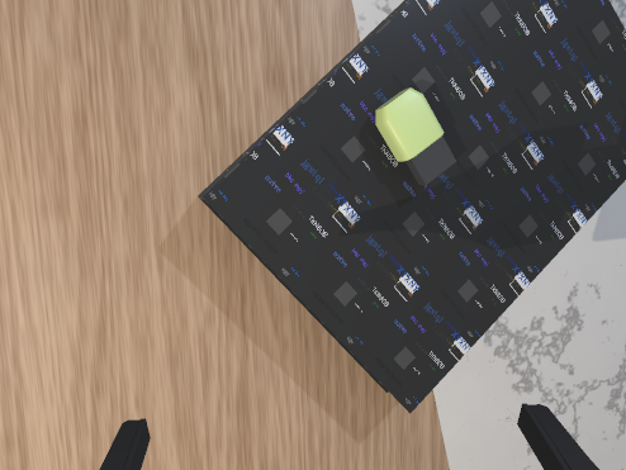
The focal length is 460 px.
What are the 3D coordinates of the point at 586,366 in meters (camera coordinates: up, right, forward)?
(-0.095, 0.195, 0.344)

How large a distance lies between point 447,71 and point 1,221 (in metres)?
0.24

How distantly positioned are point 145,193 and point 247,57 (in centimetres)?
9.0

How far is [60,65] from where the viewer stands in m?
0.22

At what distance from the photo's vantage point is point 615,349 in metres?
0.35

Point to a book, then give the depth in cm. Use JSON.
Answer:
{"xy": [508, 124], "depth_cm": 26.7}

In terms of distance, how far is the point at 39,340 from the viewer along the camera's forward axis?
22.4 cm

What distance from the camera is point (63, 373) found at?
0.752 feet

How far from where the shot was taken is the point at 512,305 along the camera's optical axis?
318 mm

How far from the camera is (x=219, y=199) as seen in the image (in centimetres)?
21.8

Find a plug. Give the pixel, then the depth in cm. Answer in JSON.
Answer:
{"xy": [415, 134], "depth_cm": 23.3}

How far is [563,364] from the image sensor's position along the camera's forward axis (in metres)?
0.34

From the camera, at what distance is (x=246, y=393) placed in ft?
0.86

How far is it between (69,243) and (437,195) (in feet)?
0.64

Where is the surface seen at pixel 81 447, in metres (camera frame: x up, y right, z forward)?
(-0.114, -0.124, 0.236)
